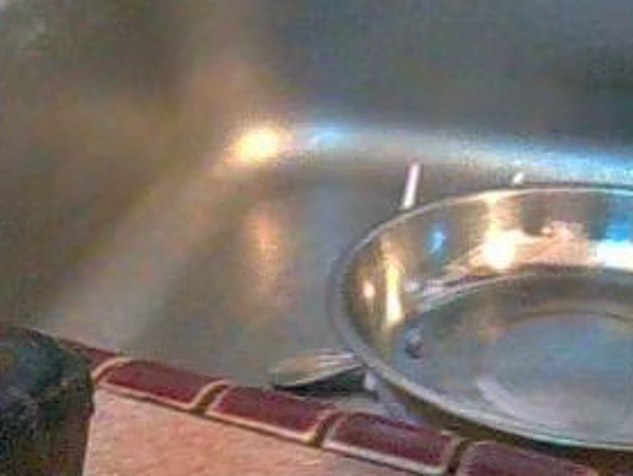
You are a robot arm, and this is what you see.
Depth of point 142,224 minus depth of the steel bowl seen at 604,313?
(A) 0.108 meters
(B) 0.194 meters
A
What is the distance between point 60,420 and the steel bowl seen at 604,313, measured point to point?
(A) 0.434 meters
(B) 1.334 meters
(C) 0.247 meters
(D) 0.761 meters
C
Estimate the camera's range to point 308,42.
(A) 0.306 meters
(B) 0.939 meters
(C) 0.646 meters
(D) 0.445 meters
D
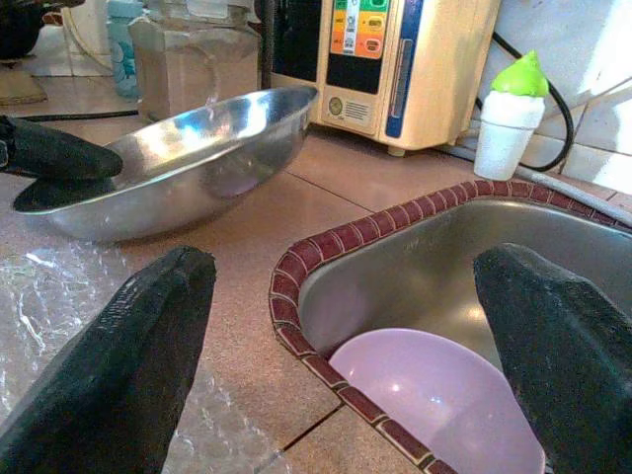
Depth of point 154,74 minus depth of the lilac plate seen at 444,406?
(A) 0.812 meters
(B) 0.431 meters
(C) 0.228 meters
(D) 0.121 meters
D
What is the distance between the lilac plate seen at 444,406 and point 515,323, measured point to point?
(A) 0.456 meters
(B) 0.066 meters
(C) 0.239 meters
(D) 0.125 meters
C
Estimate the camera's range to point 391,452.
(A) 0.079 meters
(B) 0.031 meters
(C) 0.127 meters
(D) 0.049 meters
C
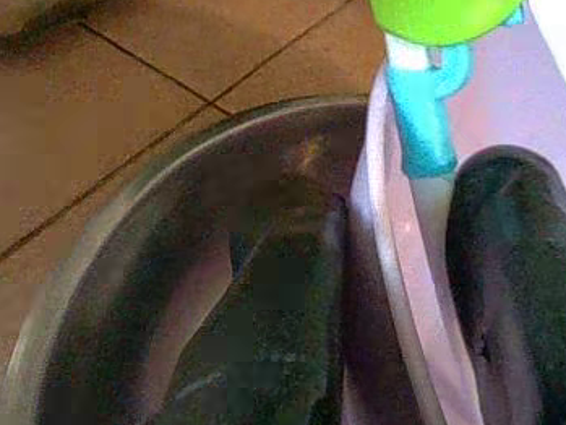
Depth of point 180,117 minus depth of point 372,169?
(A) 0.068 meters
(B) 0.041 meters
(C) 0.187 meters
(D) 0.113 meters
D
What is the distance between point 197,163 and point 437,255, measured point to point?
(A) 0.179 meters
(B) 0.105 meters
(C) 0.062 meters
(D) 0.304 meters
B
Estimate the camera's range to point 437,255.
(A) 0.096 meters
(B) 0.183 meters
A
